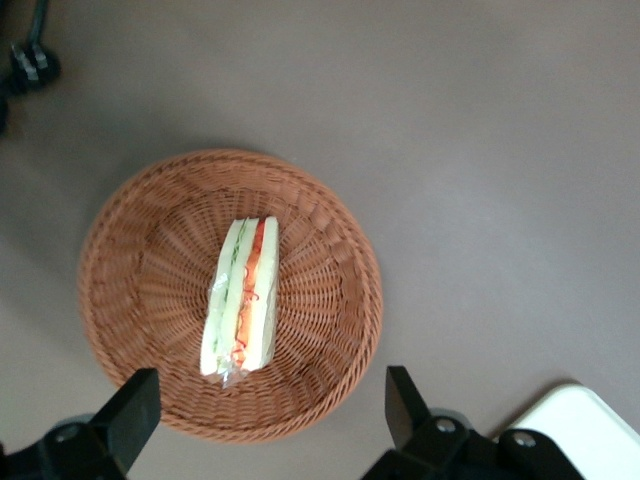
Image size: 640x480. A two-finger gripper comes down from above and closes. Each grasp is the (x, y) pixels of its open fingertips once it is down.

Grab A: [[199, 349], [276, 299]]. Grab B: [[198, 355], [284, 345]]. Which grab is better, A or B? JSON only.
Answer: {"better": "B", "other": "slips"}

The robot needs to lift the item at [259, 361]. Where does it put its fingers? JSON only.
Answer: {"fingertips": [[193, 319], [281, 315]]}

